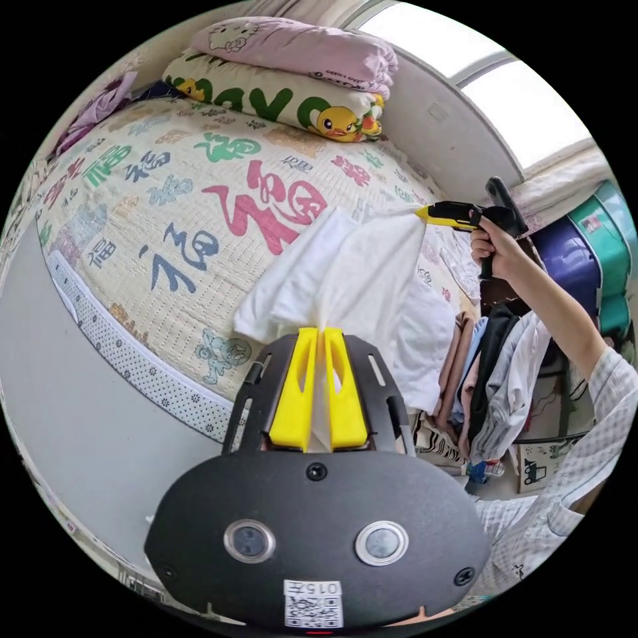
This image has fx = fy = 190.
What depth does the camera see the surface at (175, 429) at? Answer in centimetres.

About 16.7 centimetres

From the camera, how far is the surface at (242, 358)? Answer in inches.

About 9.0 inches

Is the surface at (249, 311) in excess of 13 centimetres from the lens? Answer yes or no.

Yes

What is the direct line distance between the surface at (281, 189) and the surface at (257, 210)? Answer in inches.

About 3.4 inches

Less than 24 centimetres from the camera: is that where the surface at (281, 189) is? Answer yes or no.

No

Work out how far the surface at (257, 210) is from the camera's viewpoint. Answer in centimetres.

About 28.5 centimetres

